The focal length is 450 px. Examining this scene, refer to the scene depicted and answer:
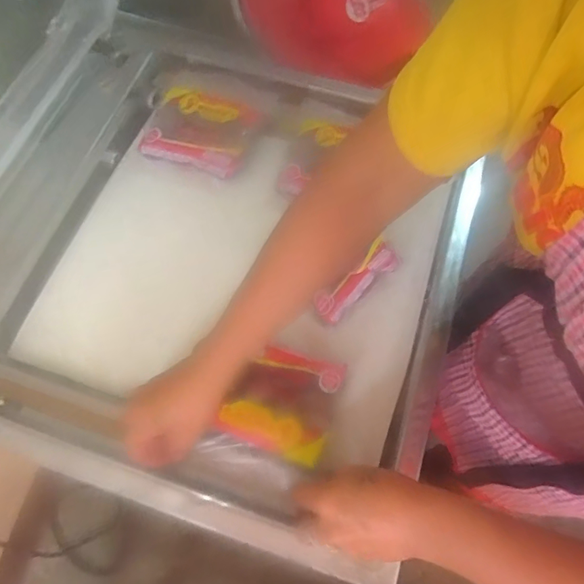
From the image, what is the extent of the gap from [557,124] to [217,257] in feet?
1.279

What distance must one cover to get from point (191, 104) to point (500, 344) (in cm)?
47.5

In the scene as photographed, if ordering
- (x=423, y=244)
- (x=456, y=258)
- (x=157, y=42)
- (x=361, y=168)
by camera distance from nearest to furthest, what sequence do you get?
(x=361, y=168) → (x=456, y=258) → (x=423, y=244) → (x=157, y=42)

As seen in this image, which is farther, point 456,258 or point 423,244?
point 423,244

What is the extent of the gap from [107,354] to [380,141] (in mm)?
362

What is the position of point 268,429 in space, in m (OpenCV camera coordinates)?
(-0.023, 0.131, 0.430)

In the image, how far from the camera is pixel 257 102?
1.952 ft

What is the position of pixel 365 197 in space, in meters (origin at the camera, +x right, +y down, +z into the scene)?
(0.053, -0.068, 0.326)

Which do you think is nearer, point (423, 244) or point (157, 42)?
point (423, 244)

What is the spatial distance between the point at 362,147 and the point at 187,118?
349 mm

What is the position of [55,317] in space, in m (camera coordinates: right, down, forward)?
(-0.266, 0.029, 0.508)

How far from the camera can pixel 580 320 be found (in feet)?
0.816

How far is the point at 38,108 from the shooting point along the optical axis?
533 mm

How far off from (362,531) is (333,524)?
0.072 feet

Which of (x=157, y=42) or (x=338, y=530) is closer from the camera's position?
(x=338, y=530)

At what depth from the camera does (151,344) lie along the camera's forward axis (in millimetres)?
503

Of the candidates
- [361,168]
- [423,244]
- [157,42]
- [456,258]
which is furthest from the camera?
[157,42]

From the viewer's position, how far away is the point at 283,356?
45.8 cm

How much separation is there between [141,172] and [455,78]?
0.426 m

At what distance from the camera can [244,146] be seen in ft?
1.862

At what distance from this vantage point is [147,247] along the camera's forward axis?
536 mm

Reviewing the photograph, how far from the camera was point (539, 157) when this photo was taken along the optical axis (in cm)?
23.8

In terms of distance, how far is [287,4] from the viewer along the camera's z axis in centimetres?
92.3
